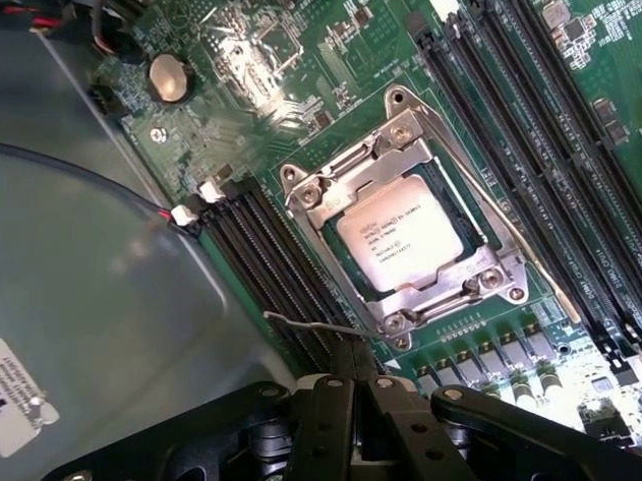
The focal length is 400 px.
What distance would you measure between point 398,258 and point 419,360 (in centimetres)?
5.6

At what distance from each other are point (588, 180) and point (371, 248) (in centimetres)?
8.4

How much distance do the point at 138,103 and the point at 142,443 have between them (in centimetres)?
16.5

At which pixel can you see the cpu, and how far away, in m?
(395, 236), 0.168 m

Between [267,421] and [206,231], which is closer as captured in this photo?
[267,421]

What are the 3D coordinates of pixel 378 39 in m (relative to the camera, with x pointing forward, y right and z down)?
(0.155, 0.022, -0.078)

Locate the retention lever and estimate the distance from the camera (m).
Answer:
(305, 324), 0.200 m

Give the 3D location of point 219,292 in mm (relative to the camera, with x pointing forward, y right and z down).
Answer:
(205, -52, 27)

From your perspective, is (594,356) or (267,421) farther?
(594,356)

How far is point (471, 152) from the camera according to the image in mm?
155

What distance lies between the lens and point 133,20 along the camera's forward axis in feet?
0.615

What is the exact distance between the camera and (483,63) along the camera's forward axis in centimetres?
14.4

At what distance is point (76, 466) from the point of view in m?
0.074

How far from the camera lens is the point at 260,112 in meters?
0.177

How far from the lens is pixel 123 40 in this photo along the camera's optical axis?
0.175 metres

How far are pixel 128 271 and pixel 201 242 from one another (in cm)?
4.4

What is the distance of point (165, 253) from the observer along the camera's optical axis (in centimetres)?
18.9

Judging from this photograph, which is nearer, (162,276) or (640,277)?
(640,277)

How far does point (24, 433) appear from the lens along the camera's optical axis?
0.111m
